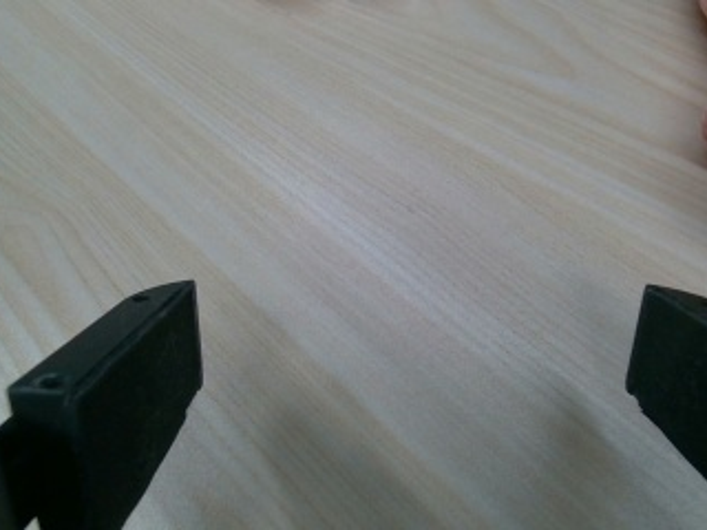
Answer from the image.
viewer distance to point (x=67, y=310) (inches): 5.3
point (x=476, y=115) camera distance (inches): 6.2
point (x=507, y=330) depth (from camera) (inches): 4.7
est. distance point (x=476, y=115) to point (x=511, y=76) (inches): 0.9
